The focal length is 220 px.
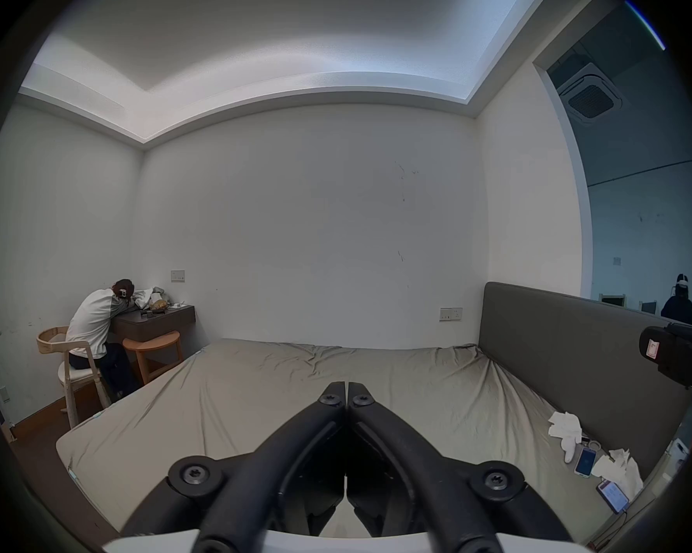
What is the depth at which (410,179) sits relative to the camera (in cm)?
142.3

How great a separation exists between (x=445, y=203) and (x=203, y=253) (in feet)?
6.126

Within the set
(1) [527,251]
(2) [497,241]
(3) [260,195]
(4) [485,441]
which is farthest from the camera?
(3) [260,195]

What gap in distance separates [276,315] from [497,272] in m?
1.595

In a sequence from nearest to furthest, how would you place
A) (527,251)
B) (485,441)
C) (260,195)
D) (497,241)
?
(485,441) → (527,251) → (497,241) → (260,195)

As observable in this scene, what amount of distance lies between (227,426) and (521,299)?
1510 mm

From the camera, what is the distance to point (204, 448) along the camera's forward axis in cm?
48.4

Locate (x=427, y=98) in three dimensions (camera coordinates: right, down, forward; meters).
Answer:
(0.607, -1.356, 1.258)

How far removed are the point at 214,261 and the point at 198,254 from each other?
182 millimetres

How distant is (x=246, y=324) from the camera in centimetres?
154.8

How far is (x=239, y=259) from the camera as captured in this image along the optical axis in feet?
5.001

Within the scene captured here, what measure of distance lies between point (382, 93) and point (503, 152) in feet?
3.151

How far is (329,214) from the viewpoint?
1.472 meters

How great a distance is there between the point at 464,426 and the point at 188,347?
2.108 m

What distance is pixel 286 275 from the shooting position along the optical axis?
4.956ft

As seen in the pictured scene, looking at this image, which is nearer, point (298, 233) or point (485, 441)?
point (485, 441)

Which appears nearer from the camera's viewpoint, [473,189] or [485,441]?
[485,441]

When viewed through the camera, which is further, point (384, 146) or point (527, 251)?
point (384, 146)

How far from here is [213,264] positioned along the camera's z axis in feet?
5.052

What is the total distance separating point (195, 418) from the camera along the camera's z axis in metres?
0.625

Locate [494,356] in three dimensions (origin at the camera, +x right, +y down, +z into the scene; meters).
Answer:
(0.966, 0.513, 1.173)

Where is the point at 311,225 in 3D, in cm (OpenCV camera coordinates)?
(-23.8, -34.9, 148.4)

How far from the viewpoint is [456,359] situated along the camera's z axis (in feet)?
4.136
